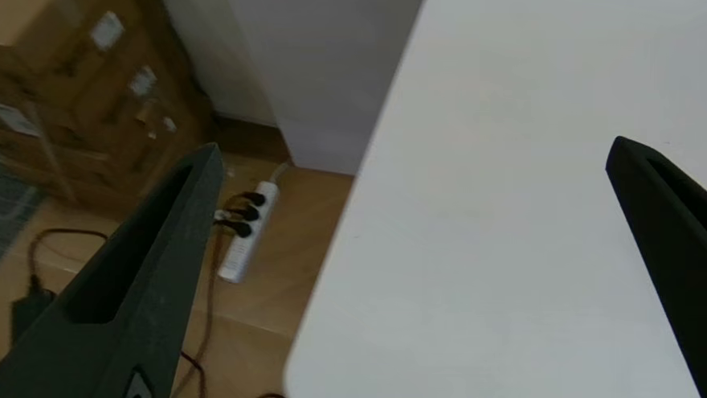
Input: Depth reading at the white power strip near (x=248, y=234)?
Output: 49.2 in.
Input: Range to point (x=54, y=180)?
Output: 48.4 in.
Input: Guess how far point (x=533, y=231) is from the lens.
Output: 14.4 in.
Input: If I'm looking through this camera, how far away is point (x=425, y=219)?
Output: 15.0 in.
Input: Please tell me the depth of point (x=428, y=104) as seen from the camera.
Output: 17.1 in.
